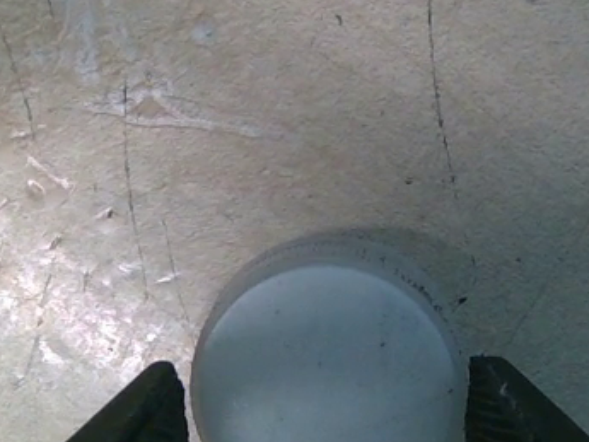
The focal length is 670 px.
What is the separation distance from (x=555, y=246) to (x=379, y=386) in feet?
0.113

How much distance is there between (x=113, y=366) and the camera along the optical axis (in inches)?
4.36

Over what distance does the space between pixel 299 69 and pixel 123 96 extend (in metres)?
0.028

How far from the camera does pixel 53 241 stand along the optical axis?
0.109 m

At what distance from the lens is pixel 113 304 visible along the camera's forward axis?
0.358 feet

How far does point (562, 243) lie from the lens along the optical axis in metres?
0.099

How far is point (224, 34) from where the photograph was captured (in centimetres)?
10.1

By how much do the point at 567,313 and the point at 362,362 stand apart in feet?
0.112

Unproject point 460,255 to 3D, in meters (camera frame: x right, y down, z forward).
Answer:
(0.025, 0.005, 0.101)

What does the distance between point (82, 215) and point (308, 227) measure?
0.118ft

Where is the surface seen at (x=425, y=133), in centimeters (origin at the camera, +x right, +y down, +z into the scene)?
(2.0, -1.3, 9.9)

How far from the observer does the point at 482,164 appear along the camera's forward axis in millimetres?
99

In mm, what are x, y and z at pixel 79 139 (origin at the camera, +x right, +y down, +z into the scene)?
(-34, -13, 106)

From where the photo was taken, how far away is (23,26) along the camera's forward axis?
10.4 centimetres

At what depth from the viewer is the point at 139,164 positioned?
105 millimetres

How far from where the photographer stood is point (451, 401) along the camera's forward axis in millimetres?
91
